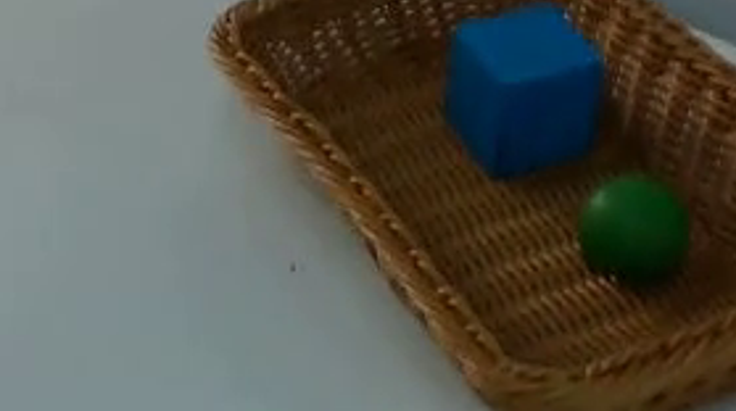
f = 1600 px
Measured across, the green ball comes to 43 mm.
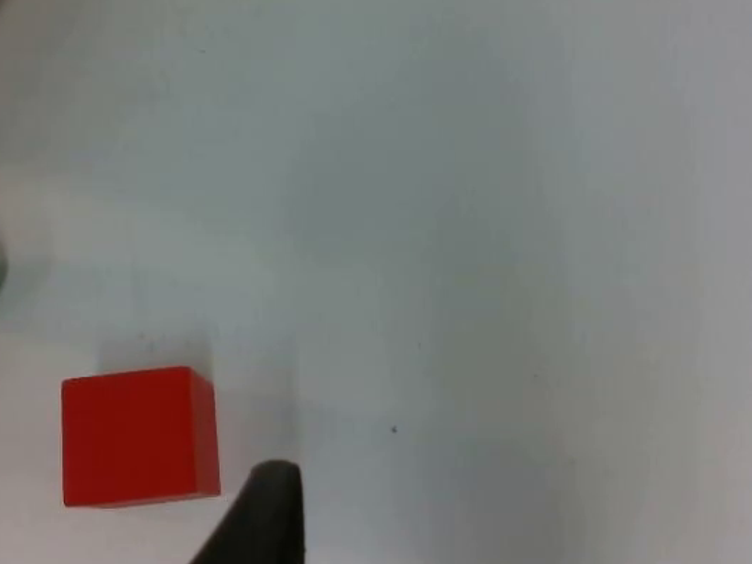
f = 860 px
Measured across, the red cube comes to 63 mm.
